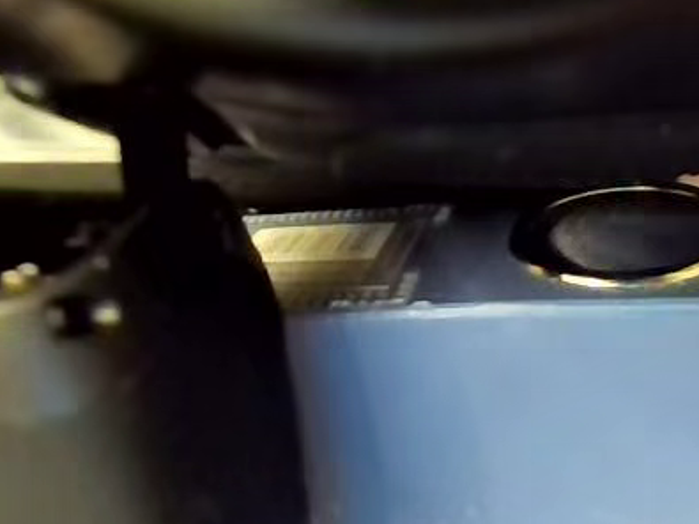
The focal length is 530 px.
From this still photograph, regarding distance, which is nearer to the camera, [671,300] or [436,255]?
[671,300]

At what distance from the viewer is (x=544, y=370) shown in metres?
0.07

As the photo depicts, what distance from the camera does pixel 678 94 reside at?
2.41 inches

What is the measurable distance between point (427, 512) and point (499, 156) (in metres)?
0.06

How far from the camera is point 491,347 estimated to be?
0.07 meters

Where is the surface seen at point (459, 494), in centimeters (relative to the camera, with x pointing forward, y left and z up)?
(8.0, -1.7, -3.7)

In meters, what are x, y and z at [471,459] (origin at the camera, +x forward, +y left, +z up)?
(0.077, -0.018, -0.030)

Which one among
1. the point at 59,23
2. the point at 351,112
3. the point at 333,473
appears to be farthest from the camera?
the point at 333,473

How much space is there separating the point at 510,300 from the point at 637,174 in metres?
0.03

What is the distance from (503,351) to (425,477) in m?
0.03

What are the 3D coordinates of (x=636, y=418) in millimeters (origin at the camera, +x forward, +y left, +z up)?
(65, -38, -21)

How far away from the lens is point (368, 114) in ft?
0.21

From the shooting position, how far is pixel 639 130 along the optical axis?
0.07 metres

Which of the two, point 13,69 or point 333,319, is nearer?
point 13,69

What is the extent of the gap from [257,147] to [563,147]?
40 millimetres

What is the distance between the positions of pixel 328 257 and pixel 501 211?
0.03 metres

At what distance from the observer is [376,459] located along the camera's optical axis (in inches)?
3.27

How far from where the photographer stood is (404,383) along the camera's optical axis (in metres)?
0.08

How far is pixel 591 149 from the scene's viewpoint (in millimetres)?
71

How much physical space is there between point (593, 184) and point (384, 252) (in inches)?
1.33

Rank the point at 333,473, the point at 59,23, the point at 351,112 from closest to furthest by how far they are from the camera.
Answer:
1. the point at 59,23
2. the point at 351,112
3. the point at 333,473

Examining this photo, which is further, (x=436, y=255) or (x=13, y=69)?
(x=436, y=255)

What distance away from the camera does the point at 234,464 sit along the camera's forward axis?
0.07 metres
